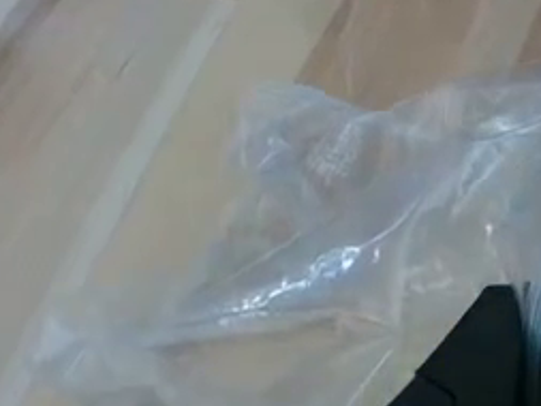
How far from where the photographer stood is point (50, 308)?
0.230 metres

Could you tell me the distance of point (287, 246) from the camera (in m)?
0.217

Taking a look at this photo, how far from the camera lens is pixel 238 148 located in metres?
0.238

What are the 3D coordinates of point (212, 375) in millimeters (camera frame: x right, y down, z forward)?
(-15, 49, 205)

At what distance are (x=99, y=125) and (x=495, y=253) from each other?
0.144 meters

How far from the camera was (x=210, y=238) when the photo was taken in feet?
0.740

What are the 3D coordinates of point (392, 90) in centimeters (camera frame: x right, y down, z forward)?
(4.1, -3.8, 23.1)

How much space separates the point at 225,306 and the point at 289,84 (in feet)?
0.264

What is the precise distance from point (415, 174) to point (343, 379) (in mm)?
67

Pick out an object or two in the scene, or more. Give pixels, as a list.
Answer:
- clear plastic wrapper [450, 210]

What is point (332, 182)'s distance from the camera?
22.2cm

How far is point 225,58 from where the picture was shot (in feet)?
0.842

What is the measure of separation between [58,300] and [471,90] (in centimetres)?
14.5

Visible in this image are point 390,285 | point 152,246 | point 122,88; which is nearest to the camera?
point 390,285

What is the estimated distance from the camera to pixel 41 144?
261 millimetres

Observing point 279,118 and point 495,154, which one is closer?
point 495,154

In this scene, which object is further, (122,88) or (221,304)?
(122,88)

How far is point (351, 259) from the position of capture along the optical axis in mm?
208
